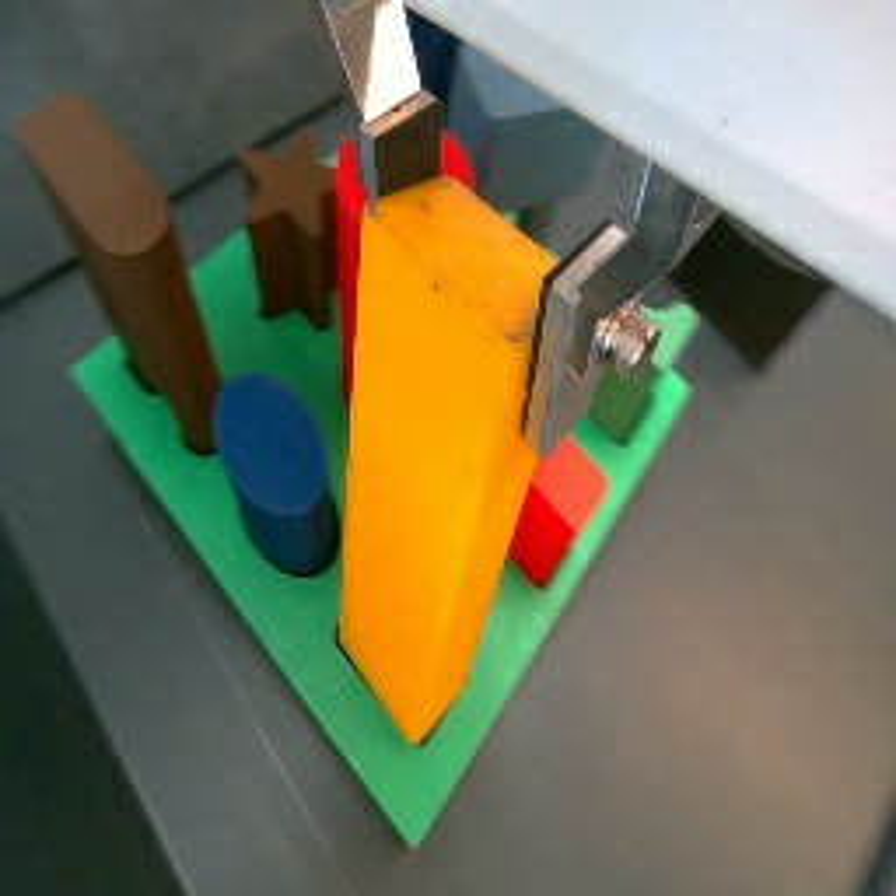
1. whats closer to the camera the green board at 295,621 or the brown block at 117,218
The brown block
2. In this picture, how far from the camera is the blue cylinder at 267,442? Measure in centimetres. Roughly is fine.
22cm
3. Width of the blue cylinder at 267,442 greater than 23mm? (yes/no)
Yes
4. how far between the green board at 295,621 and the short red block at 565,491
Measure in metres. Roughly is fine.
0.13m
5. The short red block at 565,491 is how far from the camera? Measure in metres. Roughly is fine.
0.22m
